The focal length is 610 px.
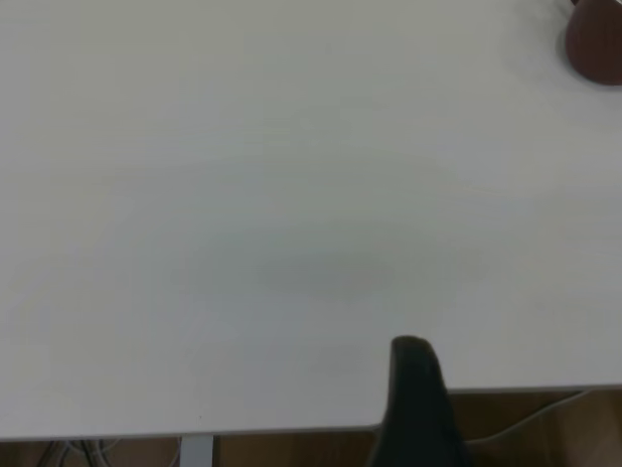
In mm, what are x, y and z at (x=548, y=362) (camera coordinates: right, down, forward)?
(181, 99, 473)

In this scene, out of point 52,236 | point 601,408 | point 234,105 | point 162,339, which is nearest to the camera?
point 162,339

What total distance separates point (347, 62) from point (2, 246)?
13.72 inches

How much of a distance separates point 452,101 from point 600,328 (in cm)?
23.6

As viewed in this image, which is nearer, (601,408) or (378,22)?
(378,22)

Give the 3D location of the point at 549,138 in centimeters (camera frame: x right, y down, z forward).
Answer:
(21.2, -8.5, 55.4)

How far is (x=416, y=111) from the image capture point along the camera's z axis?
56.9cm

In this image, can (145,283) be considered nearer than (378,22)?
Yes

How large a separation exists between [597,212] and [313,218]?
23.9 cm

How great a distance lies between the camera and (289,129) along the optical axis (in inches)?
22.22

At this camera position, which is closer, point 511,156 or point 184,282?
point 184,282

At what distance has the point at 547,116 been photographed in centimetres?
56.3

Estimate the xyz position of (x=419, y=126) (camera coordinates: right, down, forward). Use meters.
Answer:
(0.098, -0.098, 0.562)

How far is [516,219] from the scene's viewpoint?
1.712 feet

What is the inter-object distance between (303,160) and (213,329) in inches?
6.68

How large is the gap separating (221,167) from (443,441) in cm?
47.9

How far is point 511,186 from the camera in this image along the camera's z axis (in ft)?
1.754

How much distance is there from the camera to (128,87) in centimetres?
58.8

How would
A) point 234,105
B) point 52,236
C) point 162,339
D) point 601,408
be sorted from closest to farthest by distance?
1. point 162,339
2. point 52,236
3. point 234,105
4. point 601,408

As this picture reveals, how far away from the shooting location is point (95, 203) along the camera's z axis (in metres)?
0.538

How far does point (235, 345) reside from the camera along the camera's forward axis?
1.588 ft

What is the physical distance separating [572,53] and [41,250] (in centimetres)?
50.1

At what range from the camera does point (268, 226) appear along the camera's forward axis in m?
0.525
